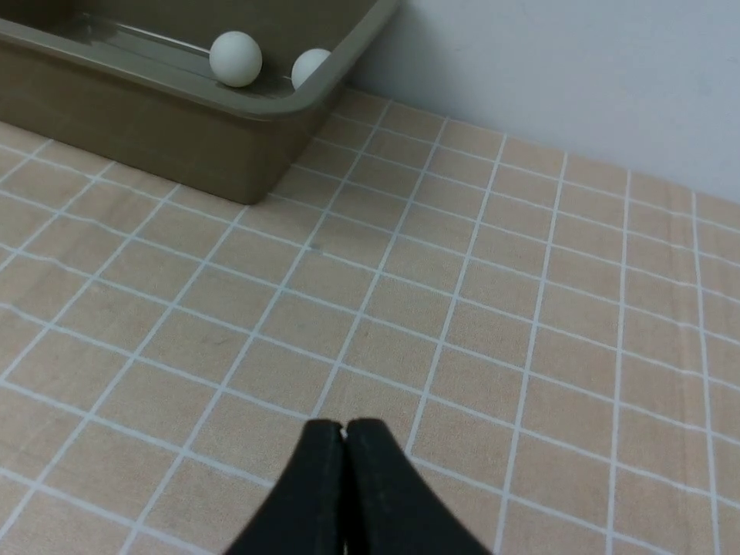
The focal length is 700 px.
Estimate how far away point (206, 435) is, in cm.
32.7
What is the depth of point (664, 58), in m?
0.480
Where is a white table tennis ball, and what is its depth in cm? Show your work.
Pixel: (235, 52)
Endpoints: (209, 58), (261, 58)
Apparent span = 261 - 209 = 52 px
True span: about 4.0 cm
Distance from the camera = focal length * true span / apparent span = 700 * 4.0 / 52 = 53.8 cm
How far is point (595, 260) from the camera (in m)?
0.456
